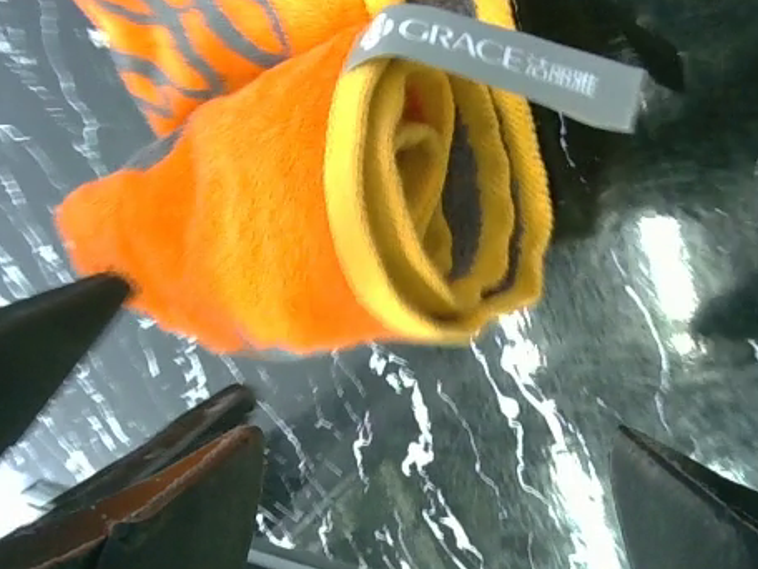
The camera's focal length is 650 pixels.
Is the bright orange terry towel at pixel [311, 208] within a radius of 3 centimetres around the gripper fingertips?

No

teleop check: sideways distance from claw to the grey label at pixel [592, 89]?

2.8 centimetres right

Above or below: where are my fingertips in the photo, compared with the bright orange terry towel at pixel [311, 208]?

Below

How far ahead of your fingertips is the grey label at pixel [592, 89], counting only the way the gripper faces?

2.5 centimetres

